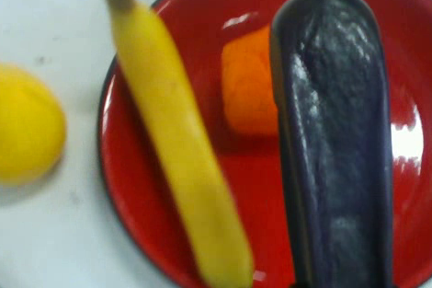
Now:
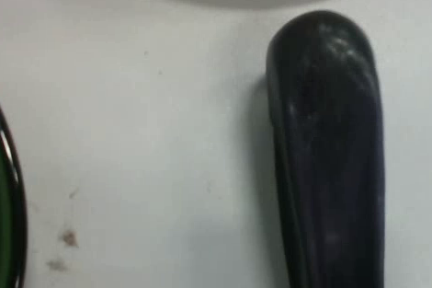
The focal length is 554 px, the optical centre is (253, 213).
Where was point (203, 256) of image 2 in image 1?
out of view
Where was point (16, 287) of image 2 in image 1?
out of view
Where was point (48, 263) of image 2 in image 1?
out of view
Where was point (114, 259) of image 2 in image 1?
out of view
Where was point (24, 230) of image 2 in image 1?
out of view
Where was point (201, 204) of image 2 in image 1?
out of view
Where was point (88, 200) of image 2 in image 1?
out of view
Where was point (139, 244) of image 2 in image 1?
out of view
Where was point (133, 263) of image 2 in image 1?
out of view
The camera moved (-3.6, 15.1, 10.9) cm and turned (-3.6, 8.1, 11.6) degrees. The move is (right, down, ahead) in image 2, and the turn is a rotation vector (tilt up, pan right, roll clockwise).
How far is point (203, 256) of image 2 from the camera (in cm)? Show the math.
Same point in image 1: out of view, so can't triangulate
Depth ≈ 23.0 cm
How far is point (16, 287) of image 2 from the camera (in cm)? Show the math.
Same point in image 1: out of view, so can't triangulate
Depth ≈ 19.9 cm
